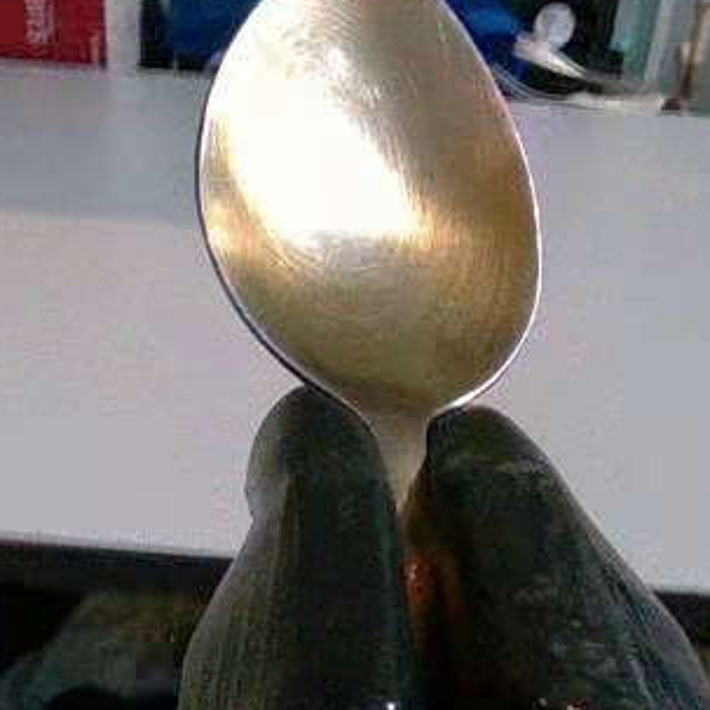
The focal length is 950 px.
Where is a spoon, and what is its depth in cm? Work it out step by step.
Pixel: (371, 169)
Opposite edges: (239, 28), (504, 365)
Size in pixels = sqrt((504 - 239)**2 + (365 - 28)**2) = 429 px
Actual size ~ 5.3 cm
Depth = focal length * actual size / size in pixels = 950 * 5.3 / 429 = 11.7 cm
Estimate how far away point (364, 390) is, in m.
0.110
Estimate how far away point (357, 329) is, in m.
0.114
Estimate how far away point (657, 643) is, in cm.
6.3
